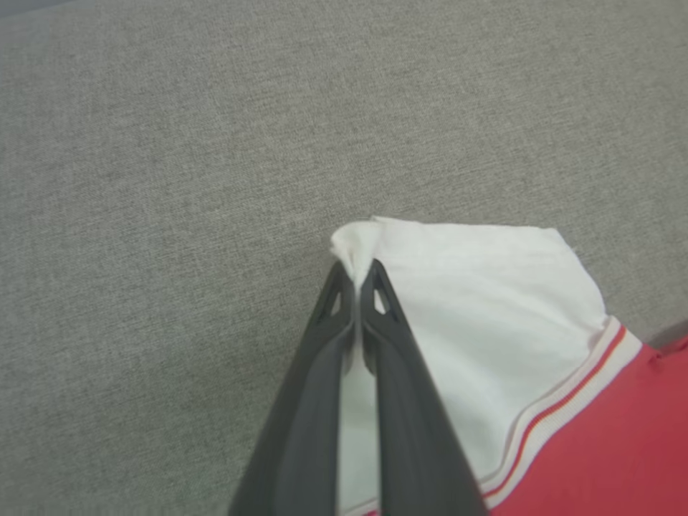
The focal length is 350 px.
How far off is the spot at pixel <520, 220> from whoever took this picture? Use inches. 6.2
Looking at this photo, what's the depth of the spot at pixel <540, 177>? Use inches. 6.4
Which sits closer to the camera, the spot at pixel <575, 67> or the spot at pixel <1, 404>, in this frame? spot at pixel <1, 404>
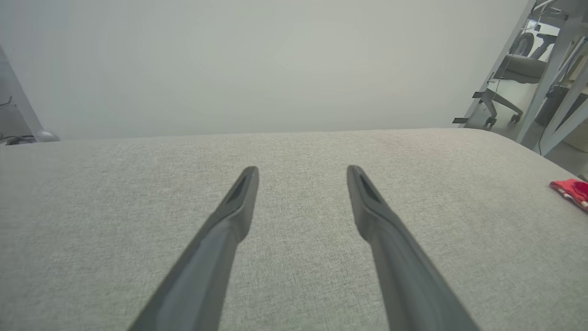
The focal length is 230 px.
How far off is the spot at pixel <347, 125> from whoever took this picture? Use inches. 25.6
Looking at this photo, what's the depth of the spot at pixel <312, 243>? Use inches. 7.6
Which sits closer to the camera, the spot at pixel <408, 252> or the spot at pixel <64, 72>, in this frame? spot at pixel <408, 252>
